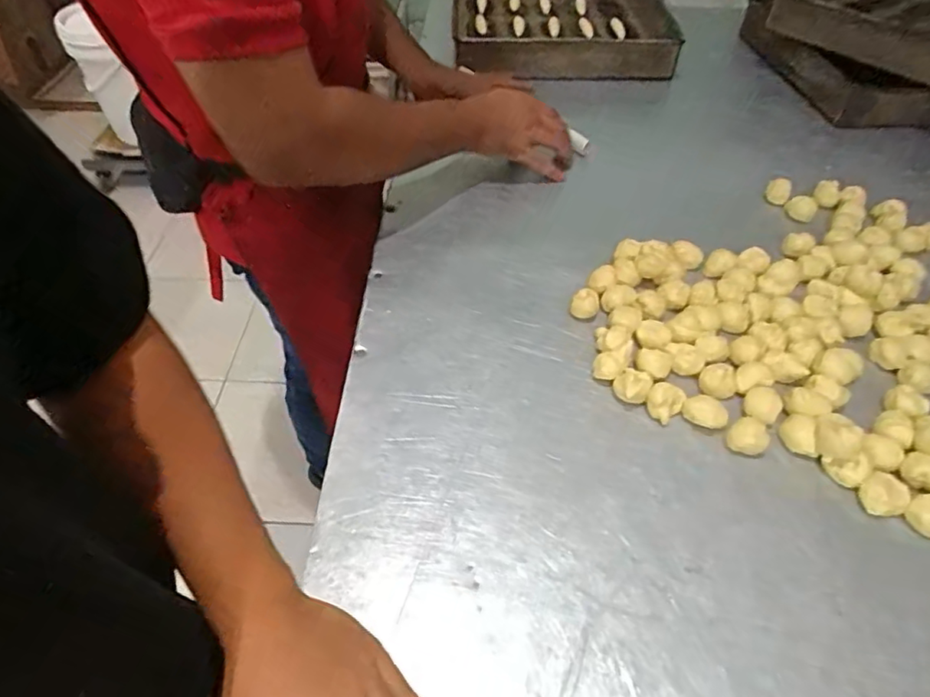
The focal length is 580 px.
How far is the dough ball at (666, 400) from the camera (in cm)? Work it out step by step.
Edges: (673, 384), (655, 420)
Physical size ~ 3.5 cm
Size in pixels = sqrt((673 - 655)**2 + (420 - 384)**2) = 40 px
Depth = focal length * physical size / size in pixels = 580 * 3.5 / 40 = 50.8 cm
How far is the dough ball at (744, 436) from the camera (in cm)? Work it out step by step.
Edges: (724, 436), (770, 436)
Physical size ~ 3.8 cm
Size in pixels = 770 - 724 = 46 px
Depth = focal length * physical size / size in pixels = 580 * 3.8 / 46 = 47.9 cm
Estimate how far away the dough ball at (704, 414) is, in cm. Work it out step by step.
Edges: (682, 404), (728, 419)
Physical size ~ 4.1 cm
Size in pixels = sqrt((728 - 682)**2 + (419 - 404)**2) = 48 px
Depth = focal length * physical size / size in pixels = 580 * 4.1 / 48 = 49.5 cm
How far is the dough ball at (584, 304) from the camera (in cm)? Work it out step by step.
Edges: (584, 287), (584, 320)
Physical size ~ 3.3 cm
Size in pixels = 320 - 287 = 33 px
Depth = focal length * physical size / size in pixels = 580 * 3.3 / 33 = 58.0 cm
